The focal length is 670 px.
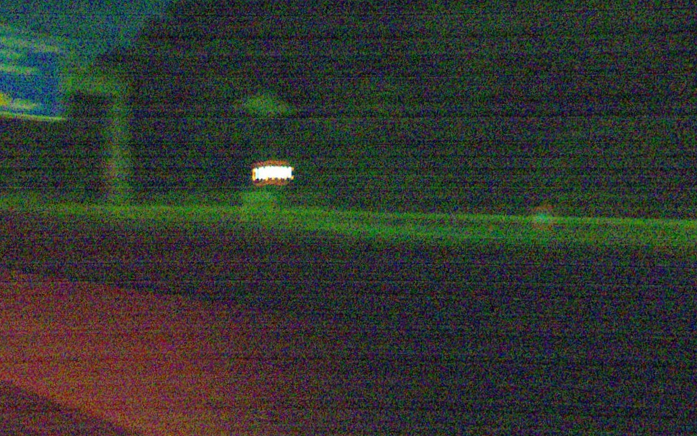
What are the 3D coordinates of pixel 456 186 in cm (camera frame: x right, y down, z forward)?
(426, -125, 2780)

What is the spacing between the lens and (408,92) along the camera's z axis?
28092mm

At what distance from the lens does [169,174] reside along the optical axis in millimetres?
39060

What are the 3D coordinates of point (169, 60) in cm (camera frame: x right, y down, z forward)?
(-1388, -1182, 5033)

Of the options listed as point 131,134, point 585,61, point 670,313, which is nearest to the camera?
point 670,313

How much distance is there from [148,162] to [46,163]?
9032mm

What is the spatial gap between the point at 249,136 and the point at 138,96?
15.7 m

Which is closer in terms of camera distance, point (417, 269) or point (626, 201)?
point (417, 269)

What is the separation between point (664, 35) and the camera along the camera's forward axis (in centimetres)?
2847

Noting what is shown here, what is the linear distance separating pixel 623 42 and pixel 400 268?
3192cm

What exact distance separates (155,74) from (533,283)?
4855 cm

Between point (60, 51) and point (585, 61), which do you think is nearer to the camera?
point (585, 61)

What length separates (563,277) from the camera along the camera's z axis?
10.4 ft

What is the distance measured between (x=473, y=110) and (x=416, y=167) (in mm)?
3307

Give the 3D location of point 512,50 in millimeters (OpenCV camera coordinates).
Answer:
(7610, -7715, 32550)

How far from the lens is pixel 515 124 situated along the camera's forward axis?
3183cm

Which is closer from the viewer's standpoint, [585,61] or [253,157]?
[585,61]

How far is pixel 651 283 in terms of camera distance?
9.88 feet

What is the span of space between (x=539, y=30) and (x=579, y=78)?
10.1 feet

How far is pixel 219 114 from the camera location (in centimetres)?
3585

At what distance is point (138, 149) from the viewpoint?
46356 millimetres

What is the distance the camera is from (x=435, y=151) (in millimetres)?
29592

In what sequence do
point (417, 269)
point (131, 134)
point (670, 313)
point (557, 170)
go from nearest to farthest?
point (670, 313), point (417, 269), point (557, 170), point (131, 134)
